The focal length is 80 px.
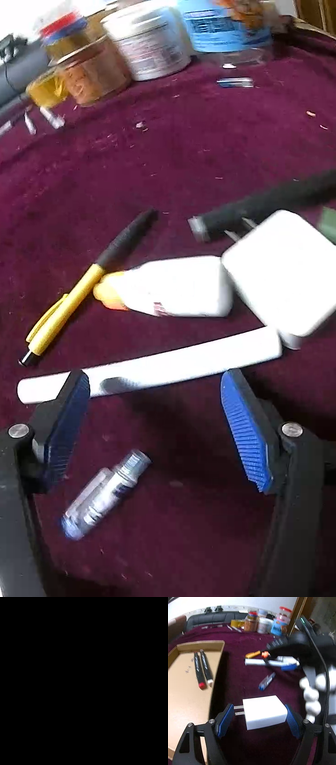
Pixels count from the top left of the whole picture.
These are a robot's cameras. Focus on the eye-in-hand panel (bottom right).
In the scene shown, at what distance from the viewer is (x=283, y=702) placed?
164 mm

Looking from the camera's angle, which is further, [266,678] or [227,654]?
[227,654]

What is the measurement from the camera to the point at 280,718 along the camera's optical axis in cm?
9.3

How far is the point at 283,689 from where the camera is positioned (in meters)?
0.188

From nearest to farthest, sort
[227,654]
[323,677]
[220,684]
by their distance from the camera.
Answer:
1. [323,677]
2. [220,684]
3. [227,654]

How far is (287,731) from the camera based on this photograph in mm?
121

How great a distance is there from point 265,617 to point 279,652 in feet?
1.756

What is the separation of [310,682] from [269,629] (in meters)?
0.496

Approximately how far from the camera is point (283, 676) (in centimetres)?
22.2

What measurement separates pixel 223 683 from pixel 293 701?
0.165 metres

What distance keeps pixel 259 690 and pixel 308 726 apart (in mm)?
126

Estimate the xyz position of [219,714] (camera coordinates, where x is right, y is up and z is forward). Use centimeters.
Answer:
(-4.0, -3.9, 8.6)

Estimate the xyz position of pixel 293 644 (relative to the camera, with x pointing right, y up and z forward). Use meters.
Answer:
(0.057, 0.052, 0.095)

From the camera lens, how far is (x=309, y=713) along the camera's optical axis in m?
0.091

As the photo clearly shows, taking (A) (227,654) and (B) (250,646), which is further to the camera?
(B) (250,646)

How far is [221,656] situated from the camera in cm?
22.6

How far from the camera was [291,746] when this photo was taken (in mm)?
100
